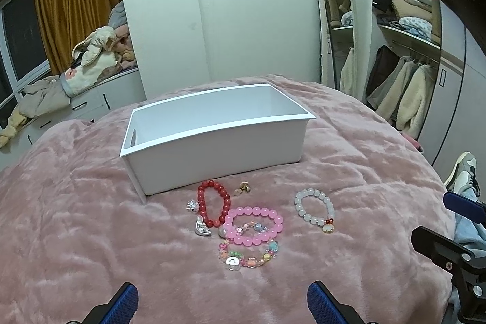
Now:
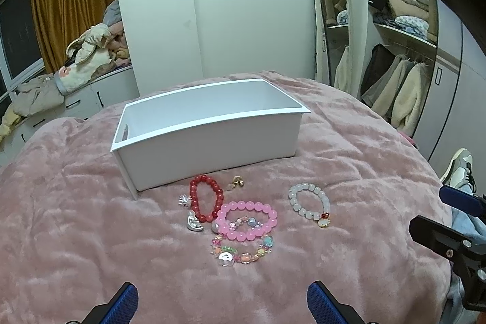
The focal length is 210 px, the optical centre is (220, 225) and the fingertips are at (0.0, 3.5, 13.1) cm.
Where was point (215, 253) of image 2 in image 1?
[222, 257]
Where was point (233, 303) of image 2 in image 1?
[240, 306]
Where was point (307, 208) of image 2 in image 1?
[312, 214]
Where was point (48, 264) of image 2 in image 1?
[58, 266]
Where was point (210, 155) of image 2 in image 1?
[218, 161]
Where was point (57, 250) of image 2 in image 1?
[66, 252]
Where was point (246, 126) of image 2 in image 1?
[253, 132]
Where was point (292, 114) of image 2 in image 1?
[298, 121]
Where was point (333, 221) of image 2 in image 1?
[338, 226]
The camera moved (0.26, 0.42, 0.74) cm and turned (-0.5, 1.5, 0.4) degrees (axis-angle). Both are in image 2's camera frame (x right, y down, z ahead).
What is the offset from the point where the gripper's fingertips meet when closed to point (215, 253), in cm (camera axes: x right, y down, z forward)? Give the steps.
Same point in image 1: (222, 257)
Lens distortion: small
With the camera's turn undone = (222, 257) rotated by (0.5, -1.5, -0.4) degrees = (217, 255)
Parallax in x = 217 - 215 = 2 px, too small to triangulate
Depth ≈ 24.7 cm
Right of the camera = (x - centre x) × depth / focal length = (215 - 220) × 24.7 / 210 = -0.6 cm
Down from the camera = (y - centre y) × depth / focal length = (253 - 225) × 24.7 / 210 = 3.3 cm
From the fingertips = (right, down, depth) - fingertips = (-0.6, 3.3, 24.7) - (0.0, 3.5, 13.1) = (-0.6, -0.2, 11.6) cm
Between the fingers? no
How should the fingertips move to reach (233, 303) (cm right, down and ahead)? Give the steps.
Same point in image 1: (240, 306)
Lens distortion: small
With the camera's turn undone = (240, 306) rotated by (0.5, -1.5, -0.4) degrees = (235, 304)
Parallax in x = 235 - 233 = 2 px, too small to triangulate
Depth ≈ 20.8 cm
Right of the camera ≈ 1.4 cm
Down from the camera ≈ 8.1 cm
From the fingertips = (right, down, depth) - fingertips = (1.4, 8.1, 20.8) - (0.0, 3.5, 13.1) = (1.4, 4.6, 7.7) cm
Between the fingers? no
